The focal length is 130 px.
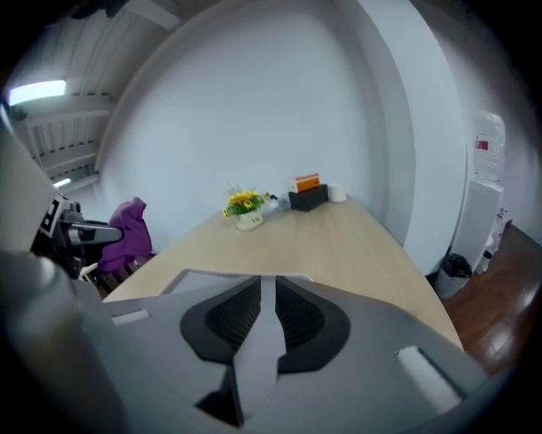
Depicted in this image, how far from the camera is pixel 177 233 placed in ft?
4.33

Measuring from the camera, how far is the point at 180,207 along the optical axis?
1.14 meters

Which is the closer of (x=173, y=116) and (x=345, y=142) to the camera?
(x=345, y=142)

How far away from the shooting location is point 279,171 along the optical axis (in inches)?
32.22

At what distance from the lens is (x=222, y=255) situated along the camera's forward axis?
438 mm

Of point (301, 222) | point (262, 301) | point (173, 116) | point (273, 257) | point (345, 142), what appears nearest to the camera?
point (262, 301)

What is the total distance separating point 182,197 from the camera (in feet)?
3.56

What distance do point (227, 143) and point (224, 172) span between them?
0.693ft

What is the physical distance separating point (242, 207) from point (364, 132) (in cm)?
83.4

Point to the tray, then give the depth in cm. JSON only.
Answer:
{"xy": [203, 280], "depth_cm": 30.7}

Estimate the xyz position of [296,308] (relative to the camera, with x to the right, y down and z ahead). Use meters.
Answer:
(0.017, 0.063, 0.073)

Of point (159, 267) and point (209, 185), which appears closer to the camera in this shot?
point (159, 267)

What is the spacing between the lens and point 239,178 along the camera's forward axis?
90.2cm

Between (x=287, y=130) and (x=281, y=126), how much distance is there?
0.05m

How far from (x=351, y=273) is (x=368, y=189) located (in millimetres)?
720

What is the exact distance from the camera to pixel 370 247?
30.5 centimetres

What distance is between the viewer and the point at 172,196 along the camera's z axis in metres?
1.11

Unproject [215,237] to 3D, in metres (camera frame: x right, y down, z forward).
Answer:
(-0.273, 0.113, 0.587)
